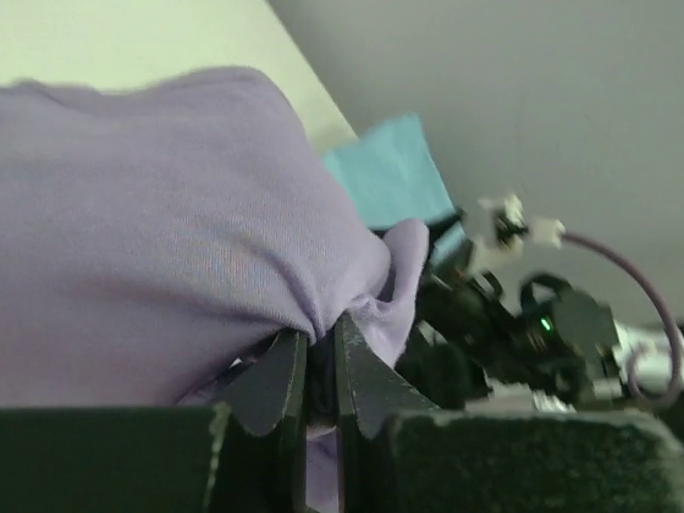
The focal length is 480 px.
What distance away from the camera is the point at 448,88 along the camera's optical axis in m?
0.748

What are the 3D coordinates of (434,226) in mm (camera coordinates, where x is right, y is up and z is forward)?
(88, 29, 463)

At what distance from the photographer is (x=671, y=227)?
0.675 meters

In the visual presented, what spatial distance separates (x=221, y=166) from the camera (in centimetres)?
14.7

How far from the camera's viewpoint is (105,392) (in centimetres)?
12.5

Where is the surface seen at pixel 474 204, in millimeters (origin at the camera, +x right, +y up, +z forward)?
(223, 88, 818)

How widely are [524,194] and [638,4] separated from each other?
28.4 centimetres

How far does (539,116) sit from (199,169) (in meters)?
0.665

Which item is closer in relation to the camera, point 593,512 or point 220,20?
point 593,512

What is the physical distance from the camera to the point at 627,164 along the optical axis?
0.666m

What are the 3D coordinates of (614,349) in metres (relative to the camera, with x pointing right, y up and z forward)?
(0.205, -0.070, 0.361)

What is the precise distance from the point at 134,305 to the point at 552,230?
1.041 feet

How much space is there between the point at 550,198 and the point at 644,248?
5.89 inches

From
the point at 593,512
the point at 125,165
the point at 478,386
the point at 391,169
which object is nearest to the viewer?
the point at 593,512

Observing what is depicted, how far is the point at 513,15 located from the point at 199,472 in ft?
2.447

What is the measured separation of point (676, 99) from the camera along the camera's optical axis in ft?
1.973

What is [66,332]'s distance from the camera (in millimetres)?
125

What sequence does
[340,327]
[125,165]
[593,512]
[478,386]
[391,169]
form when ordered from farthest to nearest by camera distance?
1. [391,169]
2. [478,386]
3. [125,165]
4. [340,327]
5. [593,512]

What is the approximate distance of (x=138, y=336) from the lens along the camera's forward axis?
124 mm

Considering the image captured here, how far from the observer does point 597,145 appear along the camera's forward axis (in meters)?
0.674

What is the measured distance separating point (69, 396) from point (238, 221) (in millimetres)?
67

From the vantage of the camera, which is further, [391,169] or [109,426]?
[391,169]

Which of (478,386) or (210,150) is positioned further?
(478,386)
